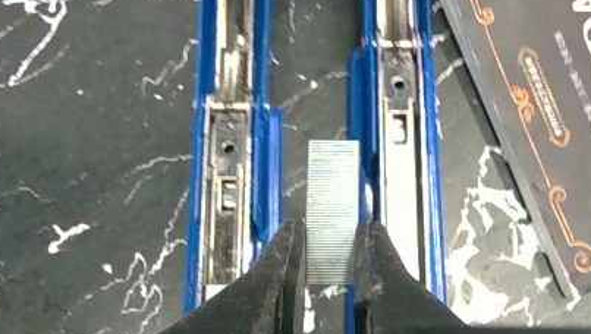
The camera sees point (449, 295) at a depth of 9.0in.
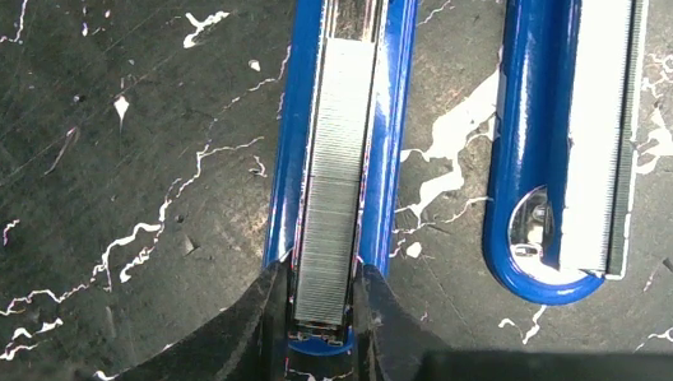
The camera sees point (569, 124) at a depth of 5.0in.
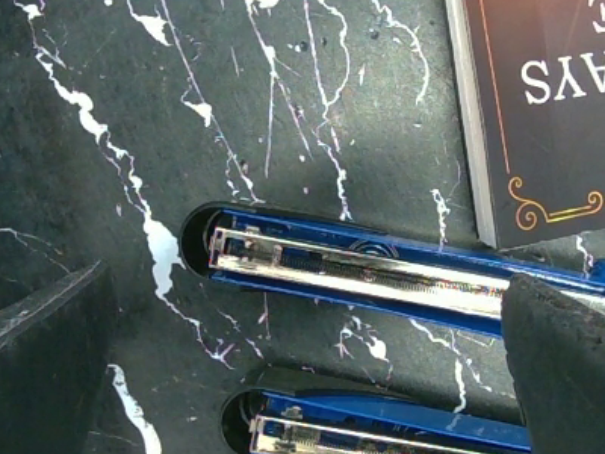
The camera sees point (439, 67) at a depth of 8.7in.
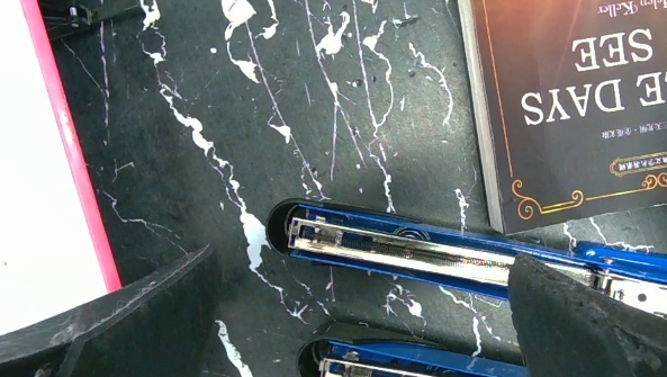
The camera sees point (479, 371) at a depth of 8.0in.
